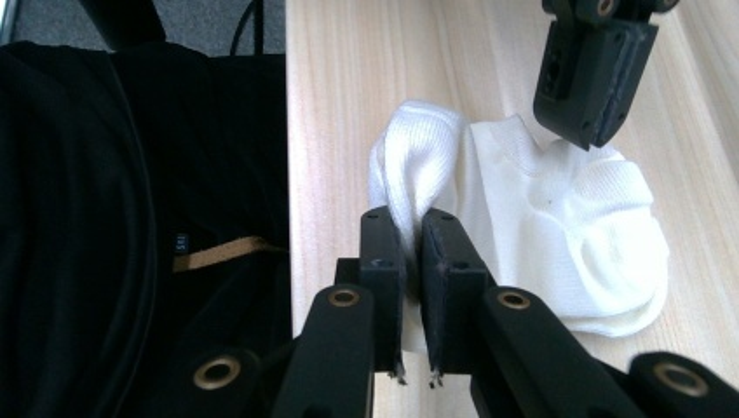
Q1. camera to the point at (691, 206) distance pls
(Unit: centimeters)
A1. 17.4cm

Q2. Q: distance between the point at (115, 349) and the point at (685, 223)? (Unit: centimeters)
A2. 30.0cm

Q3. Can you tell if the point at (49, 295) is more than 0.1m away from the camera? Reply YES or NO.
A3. YES

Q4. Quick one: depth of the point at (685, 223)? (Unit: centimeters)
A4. 17.2cm

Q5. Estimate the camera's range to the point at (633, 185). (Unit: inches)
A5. 6.1in

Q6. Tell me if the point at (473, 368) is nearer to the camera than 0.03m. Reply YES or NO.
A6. NO

